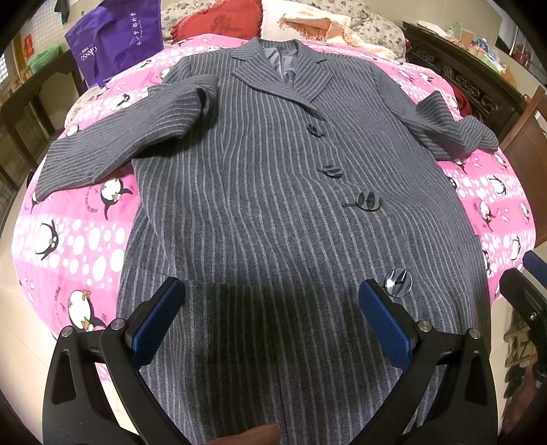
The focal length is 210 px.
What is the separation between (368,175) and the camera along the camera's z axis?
21.2cm

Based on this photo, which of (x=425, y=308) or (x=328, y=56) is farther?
(x=328, y=56)

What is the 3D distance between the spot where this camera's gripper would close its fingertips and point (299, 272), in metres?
0.021

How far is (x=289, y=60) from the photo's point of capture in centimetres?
30.7

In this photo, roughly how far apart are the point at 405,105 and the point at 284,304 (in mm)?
407

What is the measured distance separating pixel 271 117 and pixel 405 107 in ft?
0.887

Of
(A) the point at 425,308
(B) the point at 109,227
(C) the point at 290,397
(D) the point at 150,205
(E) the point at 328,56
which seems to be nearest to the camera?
(C) the point at 290,397

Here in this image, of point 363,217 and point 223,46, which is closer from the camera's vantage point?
point 363,217

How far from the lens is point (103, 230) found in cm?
16.5

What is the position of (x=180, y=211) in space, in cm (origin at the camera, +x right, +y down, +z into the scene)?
(-6.9, -1.0, 15.0)

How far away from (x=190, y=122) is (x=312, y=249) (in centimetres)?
16.6

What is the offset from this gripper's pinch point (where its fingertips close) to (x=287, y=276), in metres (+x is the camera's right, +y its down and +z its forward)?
(0.011, 0.000, 0.006)

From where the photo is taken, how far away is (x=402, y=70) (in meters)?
0.376

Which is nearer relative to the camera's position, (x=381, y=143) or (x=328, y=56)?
(x=381, y=143)

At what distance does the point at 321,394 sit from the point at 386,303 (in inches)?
2.73

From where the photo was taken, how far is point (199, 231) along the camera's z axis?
0.482 ft

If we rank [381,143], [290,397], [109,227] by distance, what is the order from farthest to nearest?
[381,143]
[109,227]
[290,397]

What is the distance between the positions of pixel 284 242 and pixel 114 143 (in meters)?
0.248

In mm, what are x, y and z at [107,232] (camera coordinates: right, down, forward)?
(-163, 8, 164)

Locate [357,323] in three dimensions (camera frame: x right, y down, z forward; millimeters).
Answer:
(55, 63, 116)

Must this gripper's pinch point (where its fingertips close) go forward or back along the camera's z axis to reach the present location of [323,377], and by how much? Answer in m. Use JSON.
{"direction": "back", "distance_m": 0.032}

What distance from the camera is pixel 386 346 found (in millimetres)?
71

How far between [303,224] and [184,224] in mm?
87

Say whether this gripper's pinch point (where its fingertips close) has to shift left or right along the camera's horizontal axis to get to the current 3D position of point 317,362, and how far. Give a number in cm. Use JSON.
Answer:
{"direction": "right", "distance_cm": 2.8}

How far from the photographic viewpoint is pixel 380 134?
0.833ft

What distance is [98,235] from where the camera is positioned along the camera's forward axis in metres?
0.161

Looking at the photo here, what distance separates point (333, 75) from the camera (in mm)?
309
